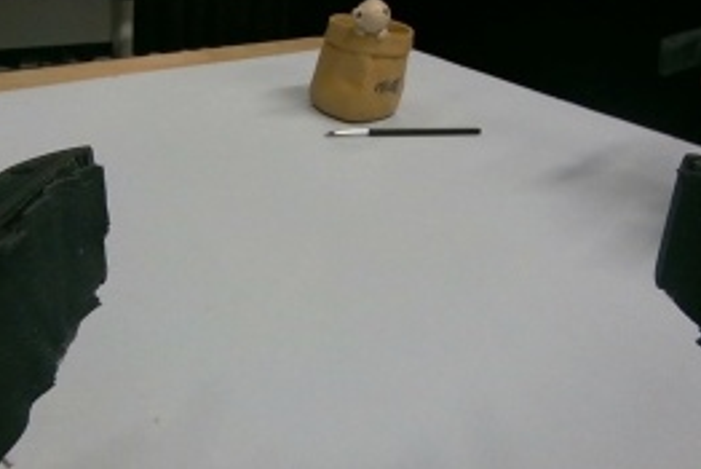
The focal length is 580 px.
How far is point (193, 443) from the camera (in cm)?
19.5
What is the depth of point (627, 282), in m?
0.334
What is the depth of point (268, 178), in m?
0.379
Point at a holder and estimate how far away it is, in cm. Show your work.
Location: (362, 68)
Edges: (349, 122), (367, 35)
Apparent size = √((367 - 349)² + (122 - 35)²) = 89 px
Real size ≈ 7.3 cm
Distance = focal length · real size / apparent size = 580 · 7.3 / 89 = 47.6 cm
